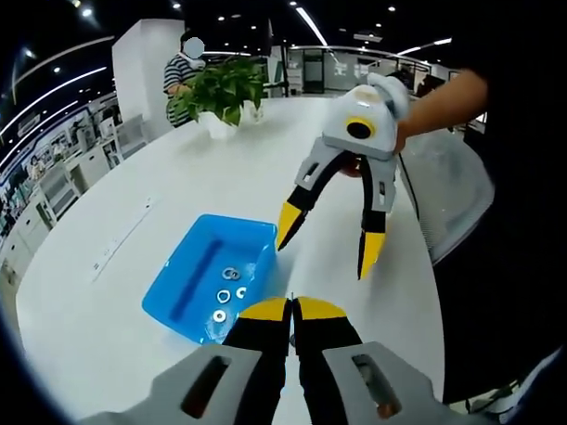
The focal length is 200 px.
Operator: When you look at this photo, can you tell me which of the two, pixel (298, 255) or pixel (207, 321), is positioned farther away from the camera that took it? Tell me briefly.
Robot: The farther one is pixel (298, 255).
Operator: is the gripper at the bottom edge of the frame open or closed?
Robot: closed, fingertips together
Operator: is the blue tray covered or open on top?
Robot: The blue tray is open on top.
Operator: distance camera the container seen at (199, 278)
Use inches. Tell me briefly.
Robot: About 9.8in.
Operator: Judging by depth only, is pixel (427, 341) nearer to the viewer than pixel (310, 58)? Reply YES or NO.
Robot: YES.
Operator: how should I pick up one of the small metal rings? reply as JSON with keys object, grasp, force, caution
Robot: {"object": "small metal ring", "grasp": "pinch the outer edge with the fingertips", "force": "light but firm", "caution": "come in from above and avoid hitting the tray walls"}
